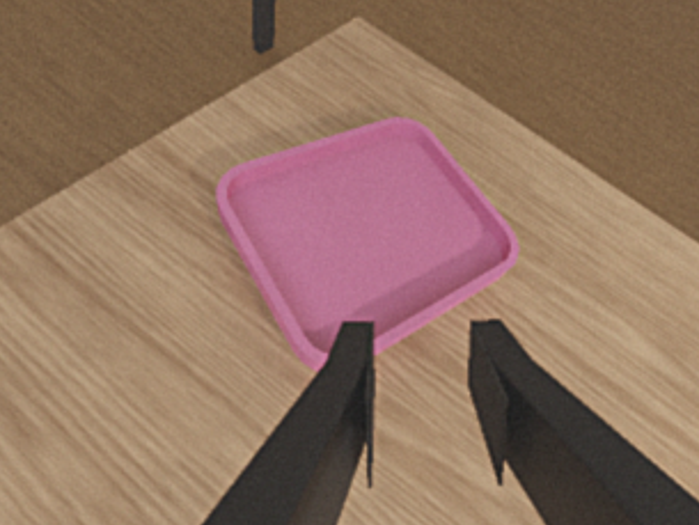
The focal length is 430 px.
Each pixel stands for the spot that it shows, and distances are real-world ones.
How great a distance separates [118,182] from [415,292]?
0.229 metres

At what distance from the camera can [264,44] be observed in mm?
1646

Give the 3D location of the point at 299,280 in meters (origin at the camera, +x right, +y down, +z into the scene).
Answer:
(-0.032, 0.011, 0.306)

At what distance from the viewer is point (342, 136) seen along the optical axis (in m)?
0.354

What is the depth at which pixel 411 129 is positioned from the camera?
37.9cm

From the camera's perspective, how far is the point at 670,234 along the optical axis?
15.52 inches

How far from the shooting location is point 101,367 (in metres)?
0.265

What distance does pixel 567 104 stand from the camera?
6.201 feet

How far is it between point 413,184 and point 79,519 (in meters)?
0.300

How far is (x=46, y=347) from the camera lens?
0.266 m

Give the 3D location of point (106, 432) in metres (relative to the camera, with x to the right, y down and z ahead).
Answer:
(-0.127, 0.090, 0.251)

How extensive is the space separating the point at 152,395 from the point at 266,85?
0.895ft

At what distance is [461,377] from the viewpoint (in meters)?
0.295
